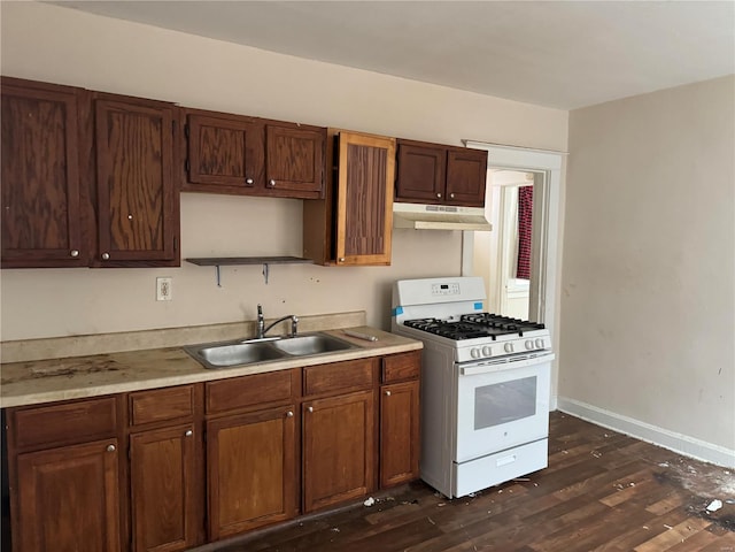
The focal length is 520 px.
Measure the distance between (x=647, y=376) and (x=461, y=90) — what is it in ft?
8.14

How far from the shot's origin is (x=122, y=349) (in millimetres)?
2648

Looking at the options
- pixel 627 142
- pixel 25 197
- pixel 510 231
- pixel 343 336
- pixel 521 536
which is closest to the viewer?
pixel 25 197

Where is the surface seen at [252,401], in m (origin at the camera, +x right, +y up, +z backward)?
(-0.54, -0.59, -2.46)

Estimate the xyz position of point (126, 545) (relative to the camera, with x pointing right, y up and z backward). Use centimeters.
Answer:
(-101, -113, -221)

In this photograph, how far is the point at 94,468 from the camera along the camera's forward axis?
2111 millimetres

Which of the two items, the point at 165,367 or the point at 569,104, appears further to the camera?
the point at 569,104

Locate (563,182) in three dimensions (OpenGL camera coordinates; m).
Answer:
(1.63, 0.78, -4.36)

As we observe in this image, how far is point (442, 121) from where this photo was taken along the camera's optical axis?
12.1 ft

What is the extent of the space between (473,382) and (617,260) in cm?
180

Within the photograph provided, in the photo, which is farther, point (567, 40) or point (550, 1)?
point (567, 40)

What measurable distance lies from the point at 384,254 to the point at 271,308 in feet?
2.43

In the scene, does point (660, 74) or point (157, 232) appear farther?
point (660, 74)

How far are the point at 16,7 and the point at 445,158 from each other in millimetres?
2339

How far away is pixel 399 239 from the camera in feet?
11.8

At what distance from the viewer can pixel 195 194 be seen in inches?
111

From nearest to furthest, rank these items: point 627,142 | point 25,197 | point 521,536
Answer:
point 25,197
point 521,536
point 627,142

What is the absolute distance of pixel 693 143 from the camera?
11.5ft

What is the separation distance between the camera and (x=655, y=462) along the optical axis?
3.49 m

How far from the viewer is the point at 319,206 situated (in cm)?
298

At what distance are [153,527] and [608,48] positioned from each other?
326 centimetres

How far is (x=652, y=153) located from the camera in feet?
12.3

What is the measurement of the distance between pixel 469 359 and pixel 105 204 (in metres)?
2.00
